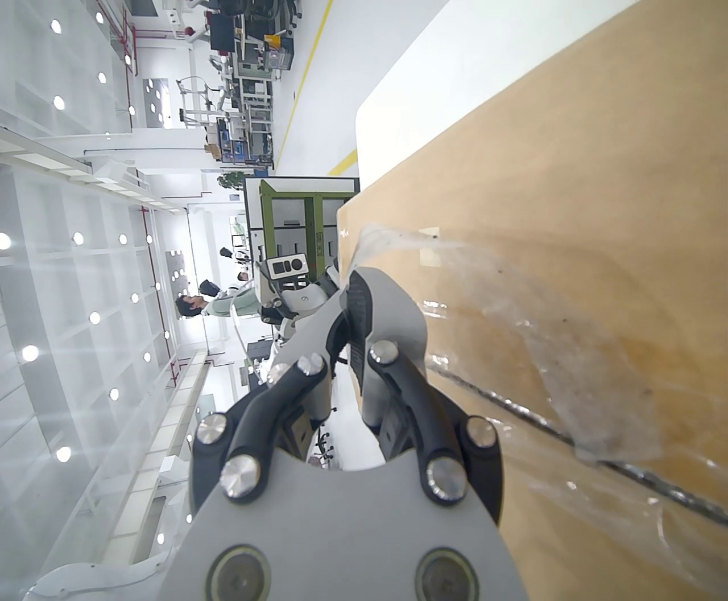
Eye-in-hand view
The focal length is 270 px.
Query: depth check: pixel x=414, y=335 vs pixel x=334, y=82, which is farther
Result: Pixel x=334, y=82.
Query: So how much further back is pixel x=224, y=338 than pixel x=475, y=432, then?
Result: About 6.35 metres.
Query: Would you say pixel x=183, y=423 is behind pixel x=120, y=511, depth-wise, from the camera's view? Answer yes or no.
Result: Yes.
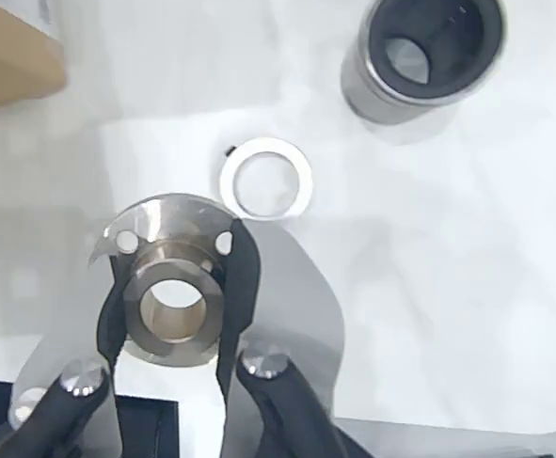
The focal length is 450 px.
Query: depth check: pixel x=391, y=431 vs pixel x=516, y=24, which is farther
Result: Pixel x=391, y=431.
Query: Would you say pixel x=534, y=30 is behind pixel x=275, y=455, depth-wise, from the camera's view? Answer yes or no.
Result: Yes.
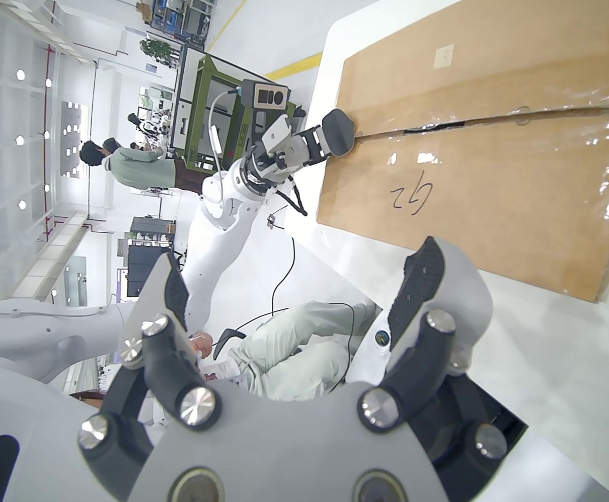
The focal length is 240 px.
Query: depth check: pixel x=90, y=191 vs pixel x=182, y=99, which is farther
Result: Pixel x=90, y=191.
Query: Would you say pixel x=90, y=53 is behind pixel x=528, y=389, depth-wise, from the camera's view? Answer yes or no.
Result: Yes.
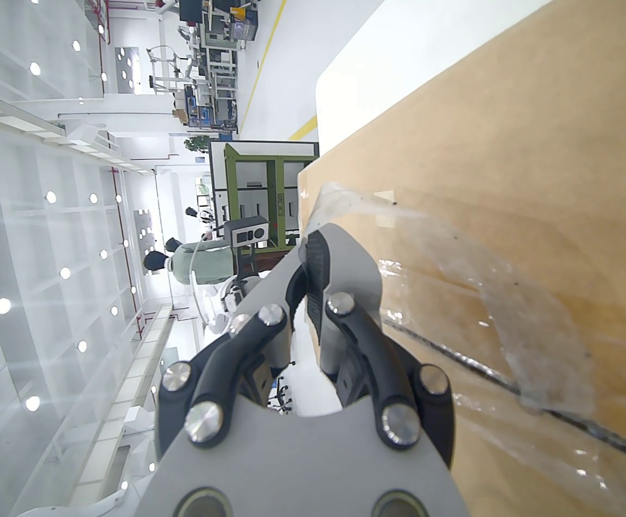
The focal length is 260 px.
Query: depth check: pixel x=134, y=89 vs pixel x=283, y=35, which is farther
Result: Pixel x=134, y=89.
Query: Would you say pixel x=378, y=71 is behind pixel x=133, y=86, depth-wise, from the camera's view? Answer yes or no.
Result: No.
